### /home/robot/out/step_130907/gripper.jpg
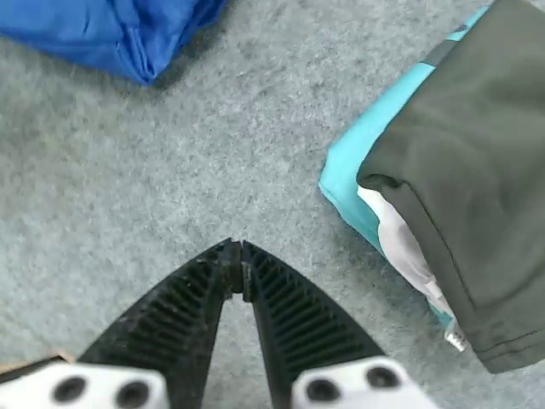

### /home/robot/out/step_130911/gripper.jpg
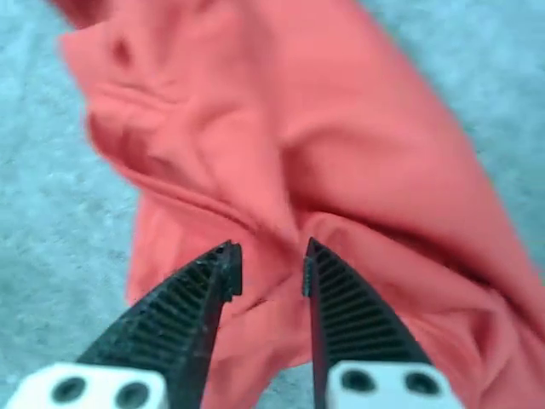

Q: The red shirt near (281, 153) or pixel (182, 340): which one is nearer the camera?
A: Pixel (182, 340).
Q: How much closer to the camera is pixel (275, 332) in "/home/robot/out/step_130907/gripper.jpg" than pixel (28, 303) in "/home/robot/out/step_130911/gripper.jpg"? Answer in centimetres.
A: 11 centimetres.
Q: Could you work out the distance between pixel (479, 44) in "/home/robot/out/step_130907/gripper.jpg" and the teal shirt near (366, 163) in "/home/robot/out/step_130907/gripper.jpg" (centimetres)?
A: 9 centimetres.
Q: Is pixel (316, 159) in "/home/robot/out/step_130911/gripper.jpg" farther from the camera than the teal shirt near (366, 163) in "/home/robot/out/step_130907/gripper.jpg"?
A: No.
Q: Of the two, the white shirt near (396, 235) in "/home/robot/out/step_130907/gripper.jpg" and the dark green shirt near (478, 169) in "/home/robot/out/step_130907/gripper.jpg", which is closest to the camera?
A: The dark green shirt.
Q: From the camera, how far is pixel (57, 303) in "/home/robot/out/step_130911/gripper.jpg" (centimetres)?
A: 21 centimetres.
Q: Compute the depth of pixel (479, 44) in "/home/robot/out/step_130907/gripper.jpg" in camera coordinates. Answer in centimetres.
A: 20 centimetres.
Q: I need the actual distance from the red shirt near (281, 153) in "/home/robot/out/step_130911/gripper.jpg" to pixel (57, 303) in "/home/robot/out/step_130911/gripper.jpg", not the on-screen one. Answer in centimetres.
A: 15 centimetres.
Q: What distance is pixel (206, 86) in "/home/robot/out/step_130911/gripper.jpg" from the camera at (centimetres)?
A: 15 centimetres.
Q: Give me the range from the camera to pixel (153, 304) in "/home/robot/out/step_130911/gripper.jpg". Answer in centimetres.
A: 10 centimetres.
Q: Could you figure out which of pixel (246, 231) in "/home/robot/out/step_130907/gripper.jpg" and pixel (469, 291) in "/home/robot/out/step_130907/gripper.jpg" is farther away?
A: Pixel (246, 231) in "/home/robot/out/step_130907/gripper.jpg".
